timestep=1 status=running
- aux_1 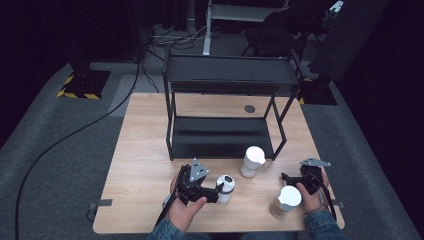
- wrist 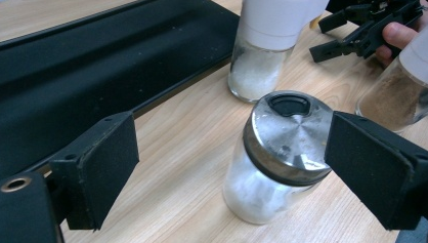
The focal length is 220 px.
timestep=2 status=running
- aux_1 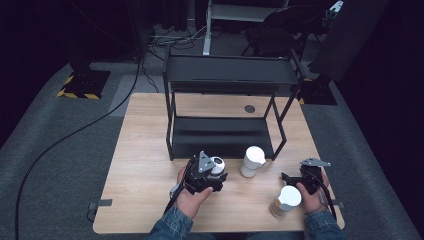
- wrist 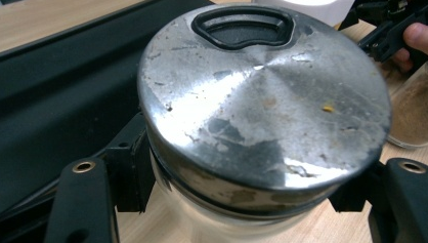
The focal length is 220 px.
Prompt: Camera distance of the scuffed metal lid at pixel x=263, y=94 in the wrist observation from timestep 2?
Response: 6.7cm

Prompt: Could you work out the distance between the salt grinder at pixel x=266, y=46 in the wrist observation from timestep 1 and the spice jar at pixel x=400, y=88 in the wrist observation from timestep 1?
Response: 14.4cm

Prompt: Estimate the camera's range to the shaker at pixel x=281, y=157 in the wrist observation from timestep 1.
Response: 11.0cm

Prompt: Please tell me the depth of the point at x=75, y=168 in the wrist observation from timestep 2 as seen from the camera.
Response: 7.2cm

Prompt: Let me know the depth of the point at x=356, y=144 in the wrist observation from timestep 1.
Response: 8.1cm

